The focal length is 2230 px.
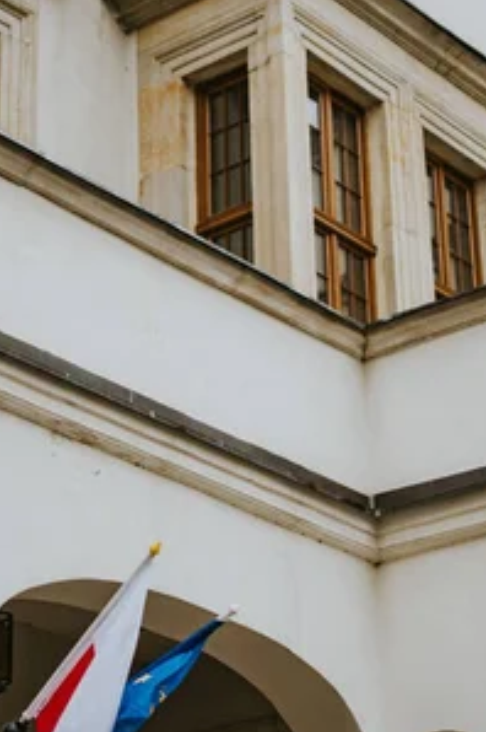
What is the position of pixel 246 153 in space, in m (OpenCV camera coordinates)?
(0.03, -1.41, 14.84)

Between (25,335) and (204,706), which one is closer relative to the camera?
(25,335)

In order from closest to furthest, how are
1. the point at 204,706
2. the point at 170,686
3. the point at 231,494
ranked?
the point at 170,686, the point at 231,494, the point at 204,706

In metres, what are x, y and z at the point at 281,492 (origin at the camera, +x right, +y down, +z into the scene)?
(0.21, 0.68, 12.15)

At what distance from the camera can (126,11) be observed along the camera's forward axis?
15448mm

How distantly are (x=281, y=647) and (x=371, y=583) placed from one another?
965mm

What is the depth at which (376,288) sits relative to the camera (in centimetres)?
1500

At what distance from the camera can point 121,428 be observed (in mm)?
11235

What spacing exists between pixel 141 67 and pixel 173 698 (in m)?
4.30

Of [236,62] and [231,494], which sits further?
[236,62]

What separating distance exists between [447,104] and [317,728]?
18.2 feet

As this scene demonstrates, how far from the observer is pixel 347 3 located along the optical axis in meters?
15.2

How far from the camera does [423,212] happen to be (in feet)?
50.5

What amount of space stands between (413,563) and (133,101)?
14.4 feet

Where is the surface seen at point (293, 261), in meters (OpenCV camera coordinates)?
(0.31, -0.65, 13.93)

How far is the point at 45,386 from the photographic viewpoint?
10.8 m

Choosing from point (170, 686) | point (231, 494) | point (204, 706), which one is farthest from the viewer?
point (204, 706)

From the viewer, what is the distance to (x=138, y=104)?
15.3 m

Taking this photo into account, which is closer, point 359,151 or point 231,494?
point 231,494

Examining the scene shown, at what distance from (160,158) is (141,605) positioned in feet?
19.6

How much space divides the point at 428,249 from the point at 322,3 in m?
1.83

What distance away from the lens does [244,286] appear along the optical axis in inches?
490

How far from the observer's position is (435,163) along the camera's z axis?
53.4ft
